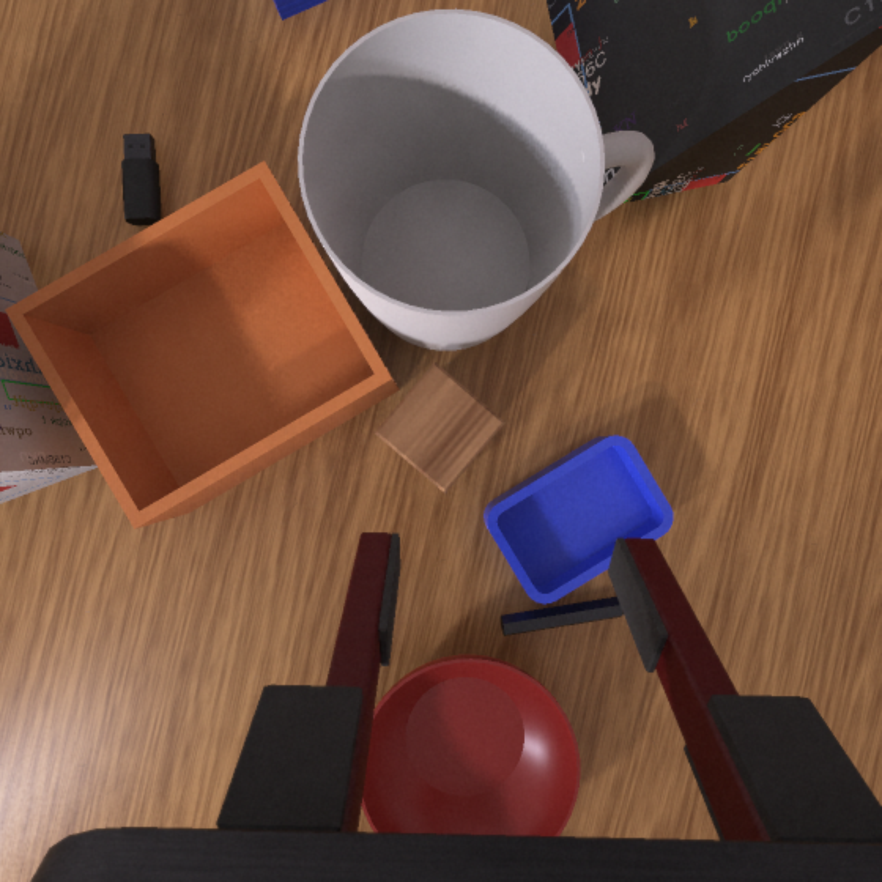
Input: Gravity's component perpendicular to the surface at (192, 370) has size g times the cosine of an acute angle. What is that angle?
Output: 0 degrees
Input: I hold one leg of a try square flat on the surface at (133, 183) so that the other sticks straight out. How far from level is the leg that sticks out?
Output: 88 degrees
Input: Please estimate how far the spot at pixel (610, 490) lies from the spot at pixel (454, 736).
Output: 13cm
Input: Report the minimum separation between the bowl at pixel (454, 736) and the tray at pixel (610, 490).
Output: 3cm
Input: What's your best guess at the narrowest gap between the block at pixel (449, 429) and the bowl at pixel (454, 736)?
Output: 7cm
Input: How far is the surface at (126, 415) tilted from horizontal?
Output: 89 degrees
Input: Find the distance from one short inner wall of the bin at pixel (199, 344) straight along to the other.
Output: 10cm
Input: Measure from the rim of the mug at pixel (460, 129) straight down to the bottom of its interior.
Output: 8cm
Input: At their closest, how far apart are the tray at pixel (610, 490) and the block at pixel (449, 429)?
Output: 2cm
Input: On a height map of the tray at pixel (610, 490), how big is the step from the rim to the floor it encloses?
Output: 1cm
